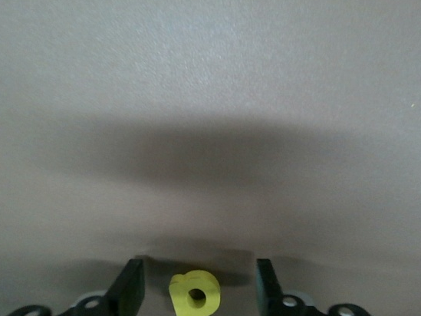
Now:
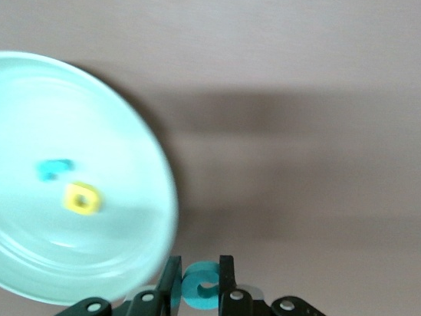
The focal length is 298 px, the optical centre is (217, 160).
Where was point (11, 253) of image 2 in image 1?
out of view
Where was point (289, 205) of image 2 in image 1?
[60, 255]
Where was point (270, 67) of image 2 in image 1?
[30, 48]
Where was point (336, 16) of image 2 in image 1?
out of view
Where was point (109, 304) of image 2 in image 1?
on the gripper
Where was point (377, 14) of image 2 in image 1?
[182, 0]
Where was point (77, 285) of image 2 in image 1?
out of view
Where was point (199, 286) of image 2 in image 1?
moved
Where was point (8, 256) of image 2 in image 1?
out of view
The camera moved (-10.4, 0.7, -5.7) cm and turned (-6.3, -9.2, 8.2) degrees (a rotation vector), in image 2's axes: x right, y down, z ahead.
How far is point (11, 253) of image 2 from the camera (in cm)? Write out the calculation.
In image 1: out of view, so can't triangulate
Depth ≈ 24.7 cm
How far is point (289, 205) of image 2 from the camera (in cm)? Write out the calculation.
In image 1: (60, 255)
Lens distortion: small
Corrected for the turn = (60, 255) rotated by (6.3, 9.2, -8.2) degrees = (132, 231)
Disparity in x = 132 - 289 = -157 px
Pixels from centre = 132 - 217 = -85 px
Depth = (focal length * move right - pixels from centre * move ahead) / disparity = (298 * (-10.4) - (-85) * (-5.7)) / (-157) = (-3099.2 - 484.5) / (-157) = -3583.7 / (-157) = 22.8 cm
